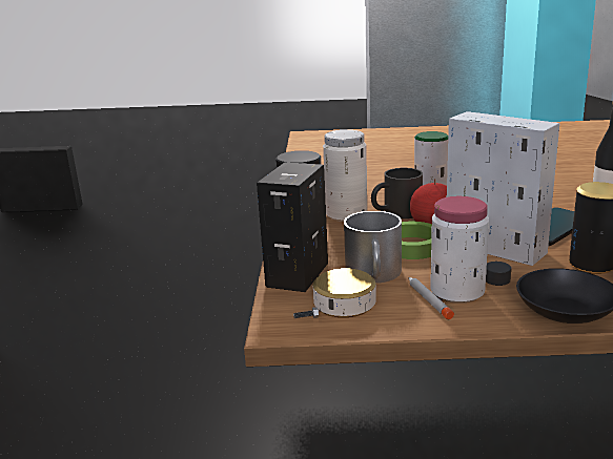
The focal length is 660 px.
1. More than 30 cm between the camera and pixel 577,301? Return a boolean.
true
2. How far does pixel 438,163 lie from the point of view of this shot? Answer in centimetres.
around 123.2 cm
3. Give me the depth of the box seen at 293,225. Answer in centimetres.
around 90.5 cm
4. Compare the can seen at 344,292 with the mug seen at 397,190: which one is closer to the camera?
the can
